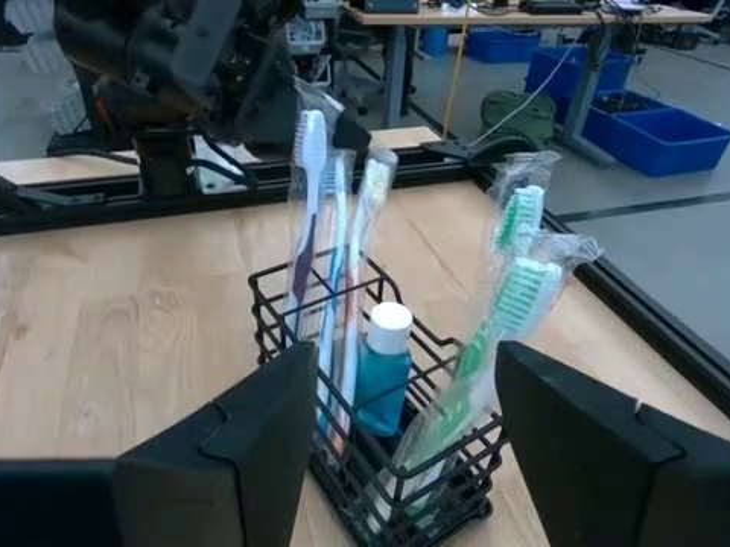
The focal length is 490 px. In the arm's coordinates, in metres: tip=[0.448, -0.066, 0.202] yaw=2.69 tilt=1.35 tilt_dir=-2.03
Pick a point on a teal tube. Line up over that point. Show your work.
Teal tube: at (387, 365)
Spot straight below the gripper: below the image
Error right in the image ~ 0.007 m
Error up in the image ~ 0.117 m
Image right, in the arm's axes = (cos(yaw), sin(yaw)) = (cos(2.69), sin(2.69)) = (-0.900, 0.436)
Image up, in the arm's axes = (-sin(yaw), cos(yaw)) = (-0.436, -0.900)
Move = error right * image right + error up * image up = 0.007 * (-0.900, 0.436) + 0.117 * (-0.436, -0.900) = (-0.057, -0.102) m
Target = tip + move = (0.448, -0.066) + (-0.057, -0.102) = (0.391, -0.168) m
Distance to move = sqrt((-0.057)**2 + (-0.102)**2) = 0.117 m
Lined up before the move (within 0.02 m)? 0.117 >= 0.02, so no
